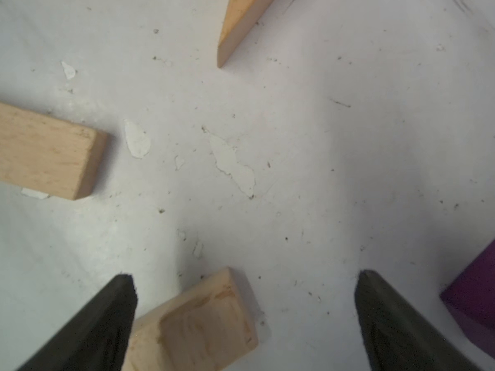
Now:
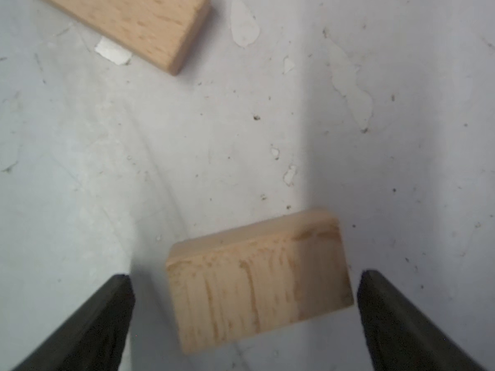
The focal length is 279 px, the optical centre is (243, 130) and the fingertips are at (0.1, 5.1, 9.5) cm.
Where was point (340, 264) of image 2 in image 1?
[239, 315]
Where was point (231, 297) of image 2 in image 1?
[155, 370]
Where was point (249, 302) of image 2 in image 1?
[171, 370]
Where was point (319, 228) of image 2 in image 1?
[215, 291]
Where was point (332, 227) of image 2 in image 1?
[225, 287]
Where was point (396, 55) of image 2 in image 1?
[264, 131]
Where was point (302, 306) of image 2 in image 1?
[216, 359]
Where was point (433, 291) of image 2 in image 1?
[338, 314]
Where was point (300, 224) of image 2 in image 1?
[199, 292]
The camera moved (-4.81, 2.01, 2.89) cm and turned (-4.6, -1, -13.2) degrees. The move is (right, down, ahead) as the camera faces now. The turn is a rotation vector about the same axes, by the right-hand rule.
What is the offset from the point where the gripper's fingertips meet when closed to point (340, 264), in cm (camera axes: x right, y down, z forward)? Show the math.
Match in image 1: (239, 315)
Lens distortion: small
Without the rotation = (239, 315) rotated by (4.6, 1, 13.2) degrees = (206, 279)
Disparity in x = 206 - 340 = -134 px
Pixels from centre = 206 - 243 = -37 px
Depth = (focal length * move right - pixels from centre * move ahead) / disparity = (279 * (-4.81) - (-37) * 2.89) / (-134) = (-1341.99 - (-106.93)) / (-134) = -1235.06 / (-134) = 9.2 cm
Right of the camera ≈ 3.2 cm
Down from the camera ≈ 4.1 cm
Offset = (right, down, depth) - fingertips = (3.2, 4.1, 9.2) - (0.1, 5.1, 9.5) = (3.1, -1.0, -0.3) cm
If I closed now, would that point be between the fingertips? maybe
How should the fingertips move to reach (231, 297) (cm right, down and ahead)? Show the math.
Match in image 1: (155, 370)
Lens distortion: small
Without the rotation = (155, 370) rotated by (4.6, 1, 13.2) degrees = (119, 309)
Disparity in x = 119 - 231 = -112 px
Pixels from centre = 119 - 243 = -124 px
Depth = (focal length * move right - pixels from centre * move ahead) / disparity = (279 * (-4.81) - (-124) * 2.89) / (-112) = (-1341.99 - (-358.36)) / (-112) = -983.63 / (-112) = 8.8 cm
Right of the camera ≈ -0.4 cm
Down from the camera ≈ 4.9 cm
Offset = (right, down, depth) - fingertips = (-0.4, 4.9, 8.8) - (0.1, 5.1, 9.5) = (-0.5, -0.2, -0.7) cm
If I closed now, would that point be between the fingertips? yes
